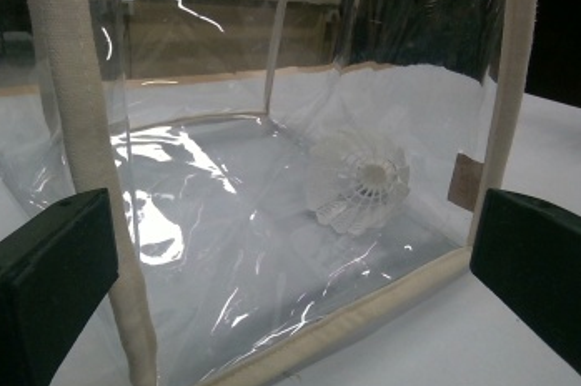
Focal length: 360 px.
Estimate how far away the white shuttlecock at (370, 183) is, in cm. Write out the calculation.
True size: about 7.8 cm
Opposite edges: (307, 183), (407, 183)
Size in pixels = 407 - 307 = 100 px
Depth = focal length * true size / size in pixels = 360 * 7.8 / 100 = 28.1 cm
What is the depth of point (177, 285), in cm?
17.7
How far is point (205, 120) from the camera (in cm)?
34.5
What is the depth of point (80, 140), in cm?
8.2
